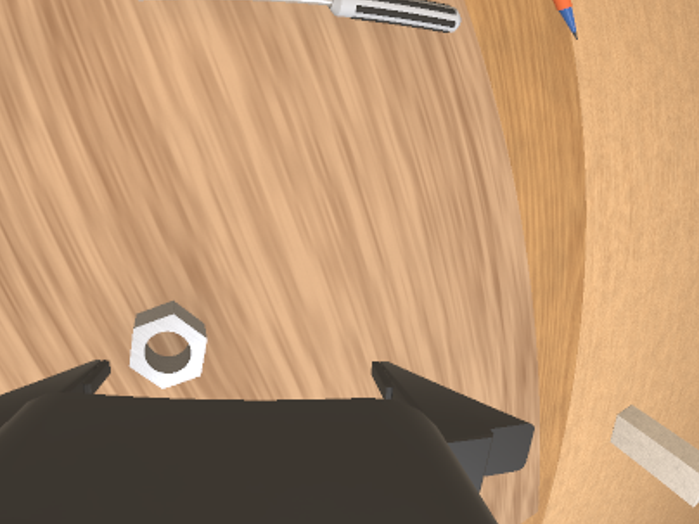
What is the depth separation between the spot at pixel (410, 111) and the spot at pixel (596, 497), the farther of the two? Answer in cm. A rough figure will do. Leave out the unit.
163
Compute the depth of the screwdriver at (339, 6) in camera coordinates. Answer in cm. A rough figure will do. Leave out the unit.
17
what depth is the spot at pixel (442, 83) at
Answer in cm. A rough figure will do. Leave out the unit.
21
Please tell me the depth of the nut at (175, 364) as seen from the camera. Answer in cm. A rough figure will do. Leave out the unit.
19
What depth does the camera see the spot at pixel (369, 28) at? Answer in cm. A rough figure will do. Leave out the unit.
19
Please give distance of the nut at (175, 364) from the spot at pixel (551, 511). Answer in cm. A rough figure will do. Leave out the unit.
208
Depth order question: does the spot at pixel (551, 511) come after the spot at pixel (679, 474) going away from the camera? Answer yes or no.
yes
